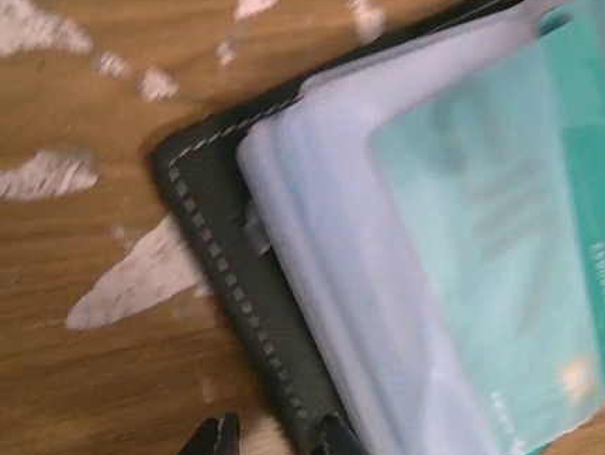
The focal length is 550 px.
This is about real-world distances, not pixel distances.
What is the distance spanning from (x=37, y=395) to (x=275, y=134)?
0.058m

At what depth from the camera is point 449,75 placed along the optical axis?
0.105m

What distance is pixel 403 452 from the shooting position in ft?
0.346

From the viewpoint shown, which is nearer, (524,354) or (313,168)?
(313,168)

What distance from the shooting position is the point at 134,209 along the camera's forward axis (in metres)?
0.093

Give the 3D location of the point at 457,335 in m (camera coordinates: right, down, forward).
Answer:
(0.030, 0.021, 0.110)

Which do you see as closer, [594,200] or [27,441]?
[27,441]

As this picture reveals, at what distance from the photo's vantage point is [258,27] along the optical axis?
102 millimetres

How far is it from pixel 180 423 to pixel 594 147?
102mm

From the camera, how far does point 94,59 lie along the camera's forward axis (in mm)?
89

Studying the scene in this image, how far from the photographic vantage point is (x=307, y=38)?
10.6 centimetres

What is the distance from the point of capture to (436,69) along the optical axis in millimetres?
104

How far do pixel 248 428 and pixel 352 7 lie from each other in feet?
0.276

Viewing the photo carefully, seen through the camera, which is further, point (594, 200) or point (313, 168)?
point (594, 200)

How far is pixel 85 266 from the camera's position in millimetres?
90

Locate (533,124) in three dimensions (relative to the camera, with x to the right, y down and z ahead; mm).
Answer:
(46, -20, 114)

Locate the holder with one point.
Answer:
[223, 224]

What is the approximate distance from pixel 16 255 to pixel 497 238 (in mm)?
89
